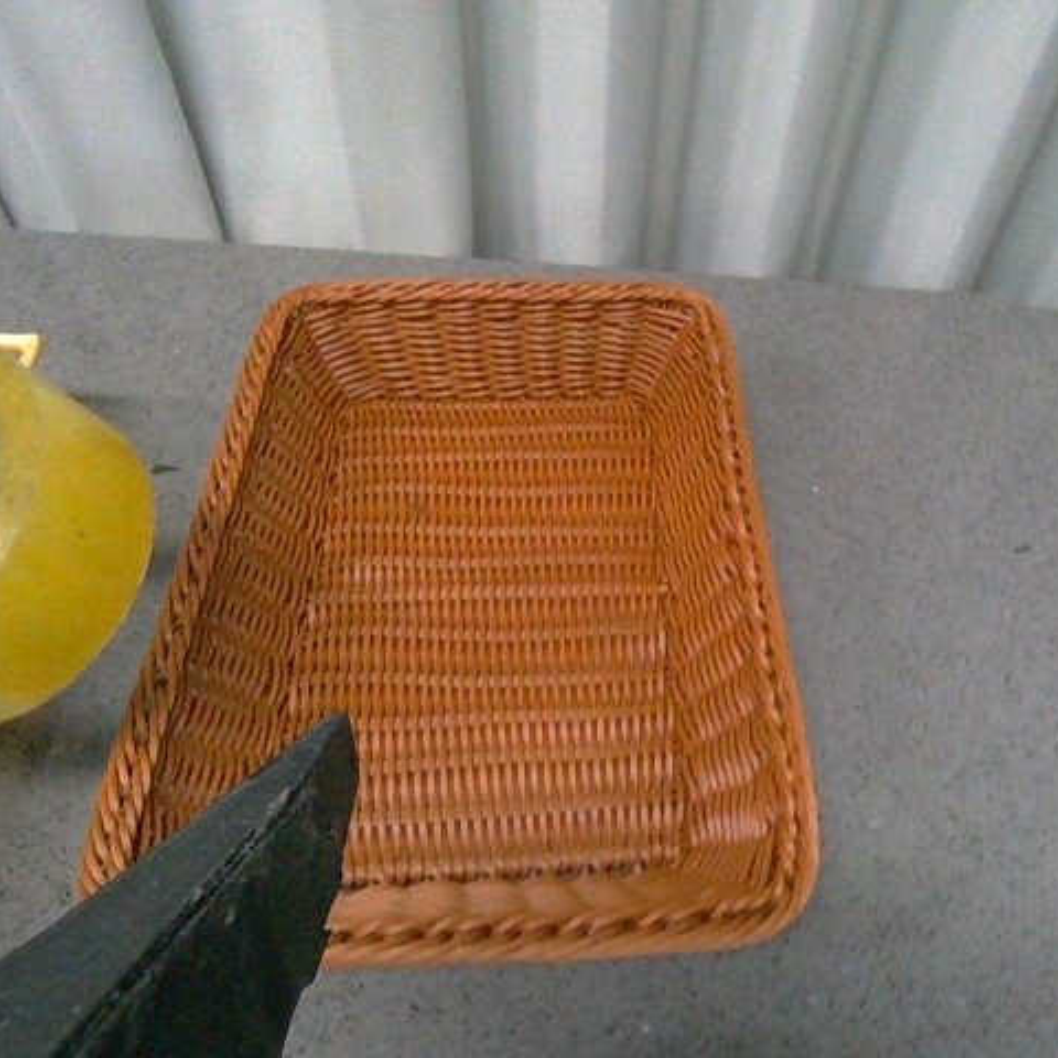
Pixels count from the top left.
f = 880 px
**Question:** Would the basket near (477, 534) go between two walls 7 inches apart? Answer yes or no.
**Answer:** no

**Question:** How far back from the lens is the basket near (477, 534) in inches?
**Answer:** 17.2

